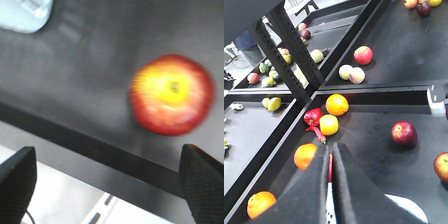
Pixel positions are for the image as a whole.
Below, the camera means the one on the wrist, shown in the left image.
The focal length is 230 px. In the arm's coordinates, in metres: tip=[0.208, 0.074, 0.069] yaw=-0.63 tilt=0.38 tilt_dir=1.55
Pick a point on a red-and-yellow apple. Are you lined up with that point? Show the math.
Red-and-yellow apple: pixel (172, 94)
Going straight down, the gripper lands at: (134, 124)
Error right in the image ≈ 0.035 m
Error up in the image ≈ 0.035 m
Image right, in the arm's axes = (cos(yaw), sin(yaw)) = (cos(-0.63), sin(-0.63)) = (0.808, -0.589)
Image up, in the arm's axes = (-sin(yaw), cos(yaw)) = (0.589, 0.808)
Move = error right × image right + error up × image up = 0.035 × (0.808, -0.589) + 0.035 × (0.589, 0.808) = (0.049, 0.008) m
Goal = tip + move = (0.208, 0.074) + (0.049, 0.008) = (0.257, 0.082) m
Length of the move = √(0.049² + 0.008²) = 0.050 m
Lined up (within 0.02 m)? 0.050 ≥ 0.02, so no
